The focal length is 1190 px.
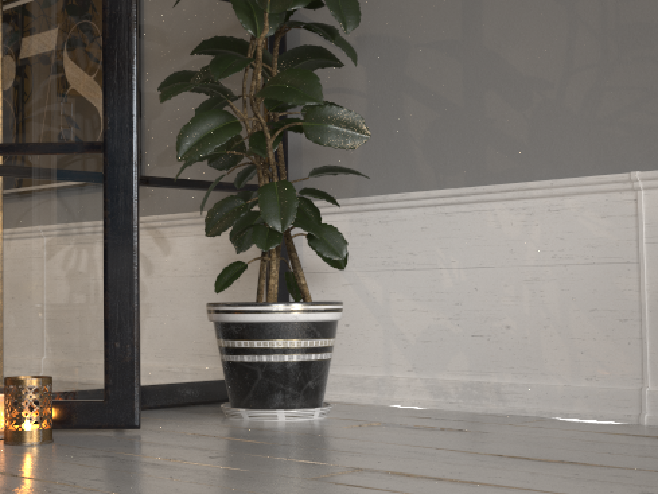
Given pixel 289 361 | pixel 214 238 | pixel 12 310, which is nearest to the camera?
pixel 12 310

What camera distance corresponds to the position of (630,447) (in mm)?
2440

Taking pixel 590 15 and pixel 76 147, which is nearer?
pixel 76 147

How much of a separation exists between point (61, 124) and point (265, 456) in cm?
95

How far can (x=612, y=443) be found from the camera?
8.23 ft

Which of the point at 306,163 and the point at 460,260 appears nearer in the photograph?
the point at 460,260

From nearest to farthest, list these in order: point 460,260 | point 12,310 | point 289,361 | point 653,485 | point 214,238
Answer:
point 653,485 < point 12,310 < point 289,361 < point 460,260 < point 214,238

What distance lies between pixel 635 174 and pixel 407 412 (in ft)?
2.78

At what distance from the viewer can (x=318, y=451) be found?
7.83 ft

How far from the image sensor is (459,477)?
2046 millimetres

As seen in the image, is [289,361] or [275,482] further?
[289,361]

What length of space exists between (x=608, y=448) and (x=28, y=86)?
1500 mm

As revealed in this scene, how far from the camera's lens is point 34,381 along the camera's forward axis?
2491 mm

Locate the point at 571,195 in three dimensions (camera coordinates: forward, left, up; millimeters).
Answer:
(3059, -604, 129)

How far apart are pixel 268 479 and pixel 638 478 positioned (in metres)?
0.62

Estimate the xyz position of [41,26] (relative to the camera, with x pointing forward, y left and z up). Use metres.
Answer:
(2.73, 0.67, 0.52)

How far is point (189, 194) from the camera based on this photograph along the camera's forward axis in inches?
135

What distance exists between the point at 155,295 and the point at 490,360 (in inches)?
36.7

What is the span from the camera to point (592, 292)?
302 cm

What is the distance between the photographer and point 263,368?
9.74 ft

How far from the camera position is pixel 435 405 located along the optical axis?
3295 mm

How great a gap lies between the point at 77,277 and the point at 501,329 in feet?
3.75

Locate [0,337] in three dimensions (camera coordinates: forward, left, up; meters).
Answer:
(2.70, 0.76, -0.21)
